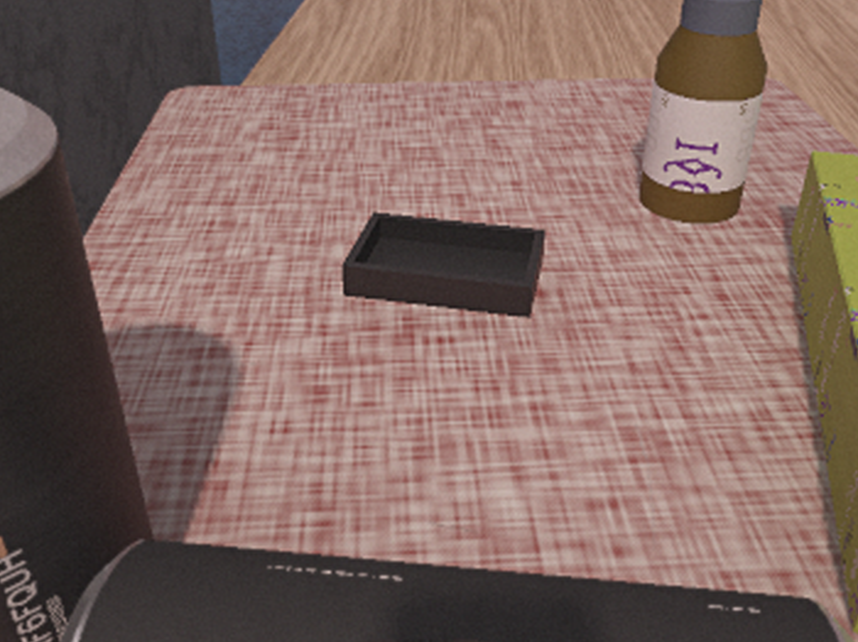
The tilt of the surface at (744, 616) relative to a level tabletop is 20 degrees.
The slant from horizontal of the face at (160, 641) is 16 degrees.
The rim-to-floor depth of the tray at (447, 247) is 10 millimetres.
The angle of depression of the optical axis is 35 degrees.
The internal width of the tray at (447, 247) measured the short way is 36 millimetres.
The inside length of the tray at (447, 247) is 63 millimetres.
